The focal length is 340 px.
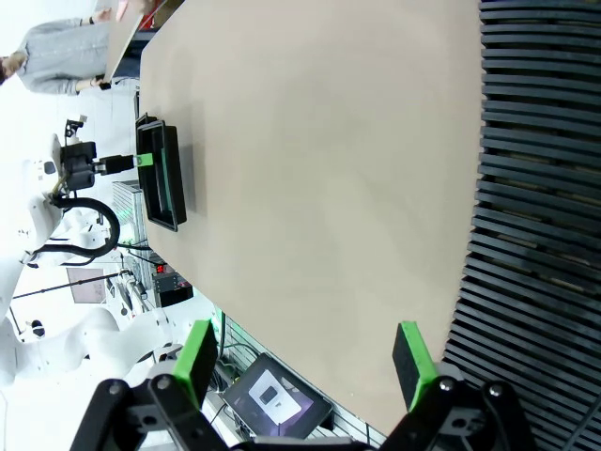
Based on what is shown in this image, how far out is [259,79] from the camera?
37.5 centimetres

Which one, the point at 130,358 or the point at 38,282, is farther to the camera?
the point at 38,282

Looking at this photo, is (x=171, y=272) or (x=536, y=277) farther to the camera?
(x=171, y=272)

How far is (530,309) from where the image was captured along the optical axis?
0.161 metres

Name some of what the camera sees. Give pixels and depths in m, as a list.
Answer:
- black ribbed rack (545,188): 0.149 m

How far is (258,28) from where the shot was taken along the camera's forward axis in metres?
0.360

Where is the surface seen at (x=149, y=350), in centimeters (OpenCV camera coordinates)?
(-42.0, 32.3, 83.0)

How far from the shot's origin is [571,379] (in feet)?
0.453

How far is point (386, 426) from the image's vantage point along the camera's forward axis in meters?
0.300

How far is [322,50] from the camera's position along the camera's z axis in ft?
0.948

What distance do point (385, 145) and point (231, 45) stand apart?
0.984 ft

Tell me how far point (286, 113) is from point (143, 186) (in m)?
0.428

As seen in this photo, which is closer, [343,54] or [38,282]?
[343,54]

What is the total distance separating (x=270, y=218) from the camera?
1.319ft

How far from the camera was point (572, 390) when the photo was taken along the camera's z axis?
0.137 metres

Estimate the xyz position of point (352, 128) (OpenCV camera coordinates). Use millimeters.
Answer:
(45, -92, 280)

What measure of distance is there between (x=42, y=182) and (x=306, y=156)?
49.8 centimetres

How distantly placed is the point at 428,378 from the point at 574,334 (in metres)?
0.122
